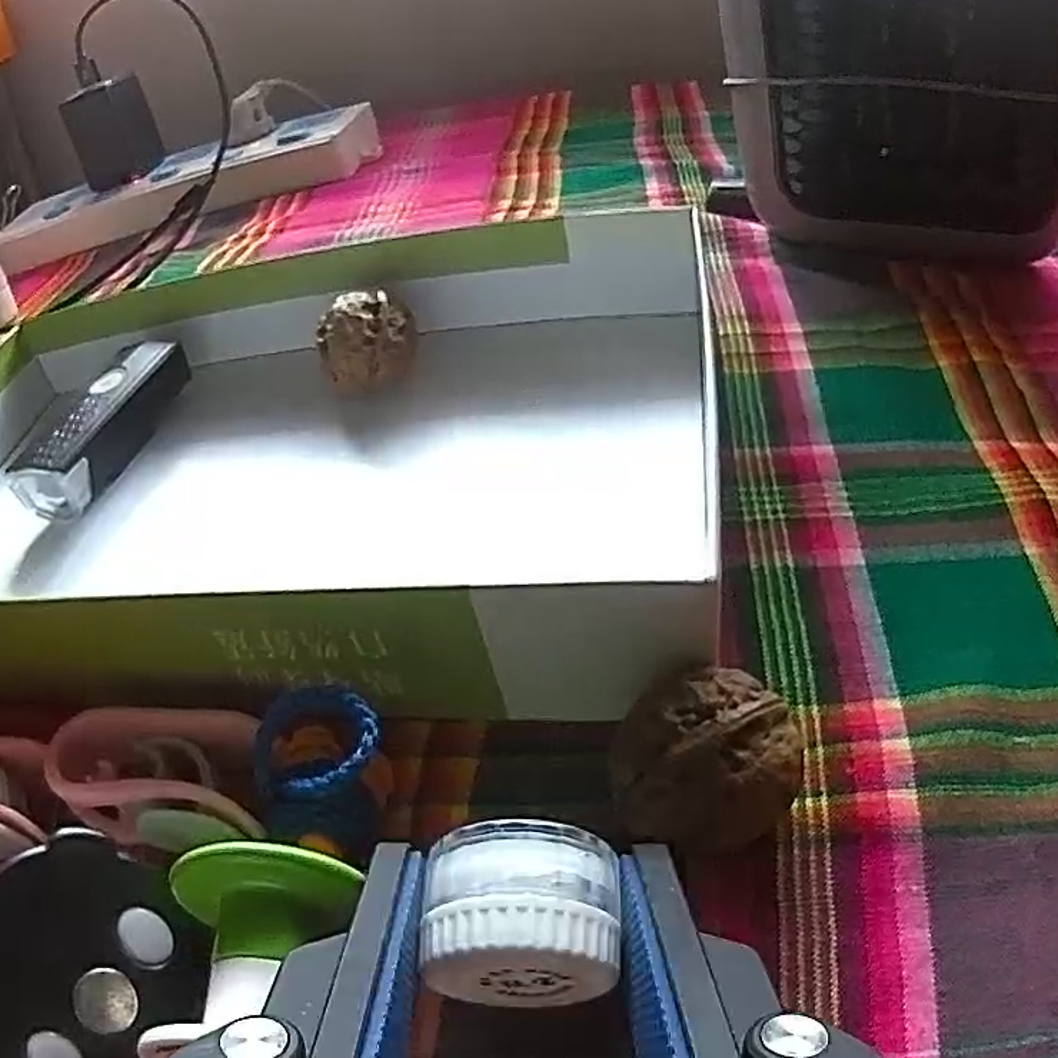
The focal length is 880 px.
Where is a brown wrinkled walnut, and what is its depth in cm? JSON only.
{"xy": [712, 747], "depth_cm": 12.3}
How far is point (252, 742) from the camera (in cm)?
15.0
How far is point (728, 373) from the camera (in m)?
0.222
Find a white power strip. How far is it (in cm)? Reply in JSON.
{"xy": [330, 146], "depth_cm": 39.2}
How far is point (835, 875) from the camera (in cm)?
12.9
